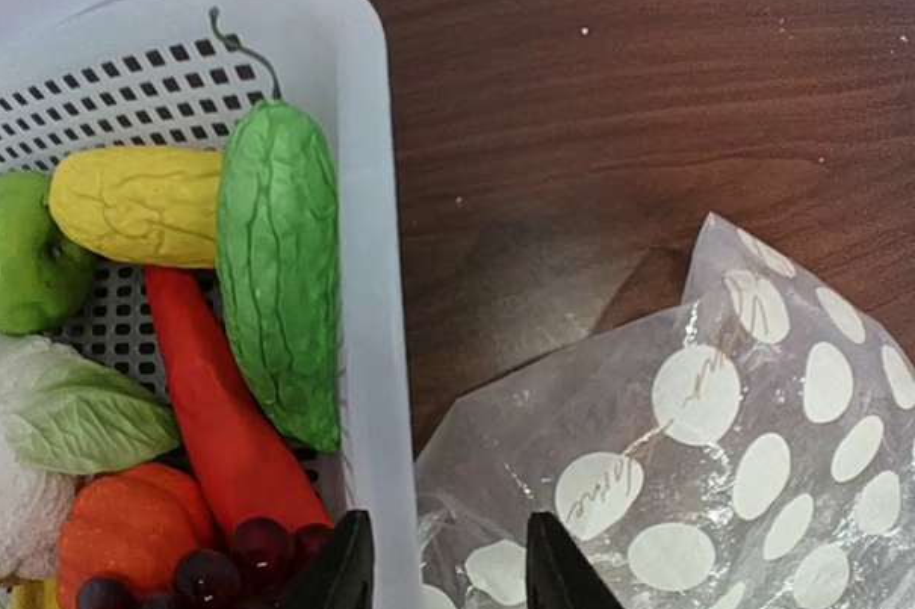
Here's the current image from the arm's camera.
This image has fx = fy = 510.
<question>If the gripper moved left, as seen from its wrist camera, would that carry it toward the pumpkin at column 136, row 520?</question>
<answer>yes</answer>
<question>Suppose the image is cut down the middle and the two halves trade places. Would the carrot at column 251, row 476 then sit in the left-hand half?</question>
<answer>no</answer>
